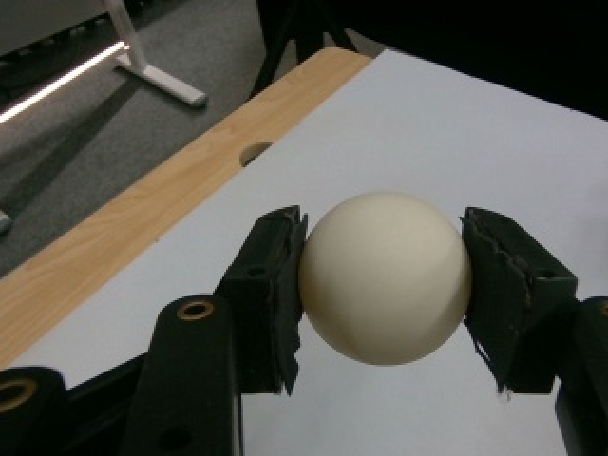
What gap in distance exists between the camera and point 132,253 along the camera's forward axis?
1.308ft

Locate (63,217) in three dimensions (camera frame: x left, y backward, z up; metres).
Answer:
(0.704, -1.286, 0.031)

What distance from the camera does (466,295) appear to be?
89 millimetres

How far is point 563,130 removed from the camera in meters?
0.43

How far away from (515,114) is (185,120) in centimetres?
129.6

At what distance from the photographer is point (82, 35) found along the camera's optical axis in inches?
76.56

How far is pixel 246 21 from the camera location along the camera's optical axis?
1.98 m

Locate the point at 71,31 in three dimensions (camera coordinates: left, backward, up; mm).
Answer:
(1025, -1928, 873)

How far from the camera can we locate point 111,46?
1853 millimetres

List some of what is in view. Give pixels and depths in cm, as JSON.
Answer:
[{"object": "ball", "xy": [384, 278], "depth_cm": 8.6}]

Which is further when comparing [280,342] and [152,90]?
[152,90]

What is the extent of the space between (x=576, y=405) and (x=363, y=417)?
0.23 meters

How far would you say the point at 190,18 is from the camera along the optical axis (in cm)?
202.4

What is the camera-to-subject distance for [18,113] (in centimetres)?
160.8

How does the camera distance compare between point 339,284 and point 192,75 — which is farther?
point 192,75

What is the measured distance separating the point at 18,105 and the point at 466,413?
74.17 inches

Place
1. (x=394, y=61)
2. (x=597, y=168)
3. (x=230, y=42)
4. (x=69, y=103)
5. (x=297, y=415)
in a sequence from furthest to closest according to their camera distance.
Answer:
(x=230, y=42), (x=69, y=103), (x=394, y=61), (x=597, y=168), (x=297, y=415)

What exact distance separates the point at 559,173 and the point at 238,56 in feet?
5.39
